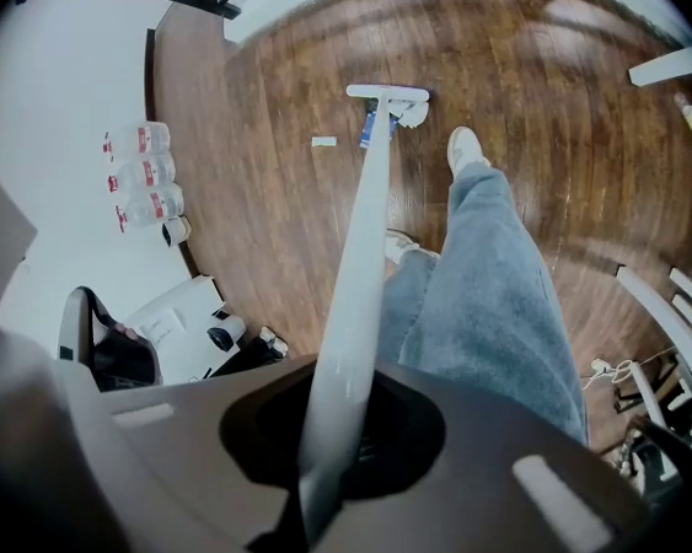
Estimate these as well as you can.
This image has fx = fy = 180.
The distance between the lens and the surface at (207, 307) is 57.3 inches.
The distance between the lens and the surface at (315, 282) is 37.4 inches.
The distance between the lens and the surface at (309, 277) is 37.4 inches.
